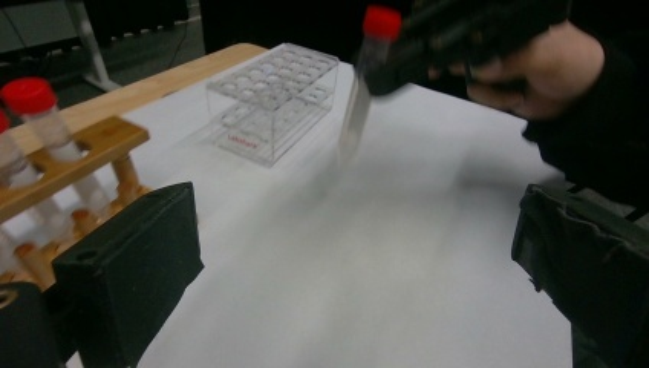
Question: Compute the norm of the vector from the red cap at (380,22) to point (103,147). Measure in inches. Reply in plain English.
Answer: Best guess: 7.7 inches.

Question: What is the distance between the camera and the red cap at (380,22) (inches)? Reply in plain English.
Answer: Its depth is about 7.6 inches.

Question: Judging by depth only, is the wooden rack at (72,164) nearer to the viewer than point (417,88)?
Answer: Yes

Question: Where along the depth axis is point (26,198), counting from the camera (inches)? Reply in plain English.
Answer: The camera is 7.3 inches from point (26,198).

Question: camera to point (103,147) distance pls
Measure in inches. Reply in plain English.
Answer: The camera is 8.7 inches from point (103,147).

